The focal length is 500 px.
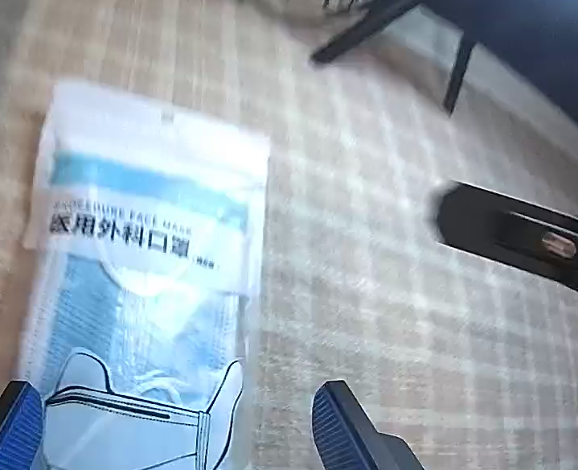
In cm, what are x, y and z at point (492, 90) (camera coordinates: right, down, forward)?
(27.9, -19.0, 60.4)

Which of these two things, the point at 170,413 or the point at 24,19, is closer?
the point at 170,413

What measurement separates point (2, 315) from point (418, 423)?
0.784 feet

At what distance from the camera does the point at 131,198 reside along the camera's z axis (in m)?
0.22

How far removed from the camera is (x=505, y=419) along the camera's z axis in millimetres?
329

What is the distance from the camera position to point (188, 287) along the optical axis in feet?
0.71

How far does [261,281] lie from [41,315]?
0.12m

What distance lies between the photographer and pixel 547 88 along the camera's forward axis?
0.66m

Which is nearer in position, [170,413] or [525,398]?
[170,413]

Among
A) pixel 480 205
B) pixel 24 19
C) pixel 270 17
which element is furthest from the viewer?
pixel 270 17

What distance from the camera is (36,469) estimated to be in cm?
14.9

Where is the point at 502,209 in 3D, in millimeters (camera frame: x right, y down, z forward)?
(59, -7, 128)

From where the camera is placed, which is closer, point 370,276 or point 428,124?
point 370,276

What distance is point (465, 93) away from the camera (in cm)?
54.4

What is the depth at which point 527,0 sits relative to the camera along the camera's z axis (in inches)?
20.73

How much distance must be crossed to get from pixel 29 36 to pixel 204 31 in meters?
0.13

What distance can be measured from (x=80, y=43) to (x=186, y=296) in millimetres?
185

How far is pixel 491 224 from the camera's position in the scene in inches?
5.15

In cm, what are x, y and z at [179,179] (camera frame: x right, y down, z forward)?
(-5.4, -2.8, 24.3)

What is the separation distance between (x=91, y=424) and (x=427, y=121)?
39.9cm

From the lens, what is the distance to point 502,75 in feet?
2.02

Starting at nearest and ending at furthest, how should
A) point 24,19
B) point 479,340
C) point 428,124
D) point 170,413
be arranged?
point 170,413
point 24,19
point 479,340
point 428,124

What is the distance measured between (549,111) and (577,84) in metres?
0.07
